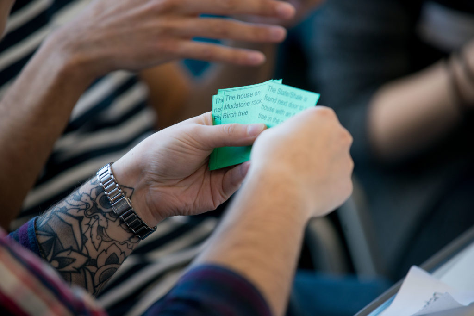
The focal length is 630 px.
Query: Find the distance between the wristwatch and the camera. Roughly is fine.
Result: 48 centimetres.
